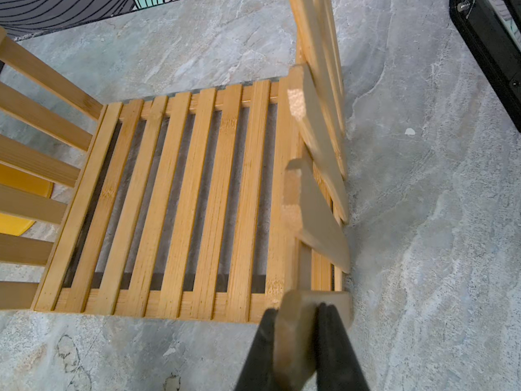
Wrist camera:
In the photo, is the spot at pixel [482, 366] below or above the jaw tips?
The spot at pixel [482, 366] appears below the jaw tips in the photo.
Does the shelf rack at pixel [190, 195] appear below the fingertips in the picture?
No.
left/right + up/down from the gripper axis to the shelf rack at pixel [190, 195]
It's 98mm to the left and 56mm down.
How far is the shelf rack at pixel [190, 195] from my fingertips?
Close to 194mm.
